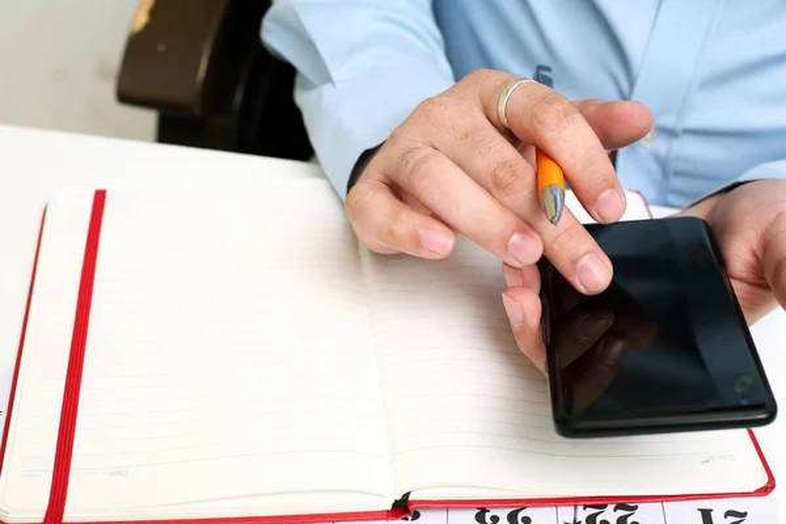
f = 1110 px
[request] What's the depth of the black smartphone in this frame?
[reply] The camera is separated from the black smartphone by 450 millimetres.
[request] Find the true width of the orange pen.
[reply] Edge to edge, the orange pen spans 10 millimetres.
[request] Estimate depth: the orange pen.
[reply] The estimated depth of the orange pen from the camera is 469 millimetres.
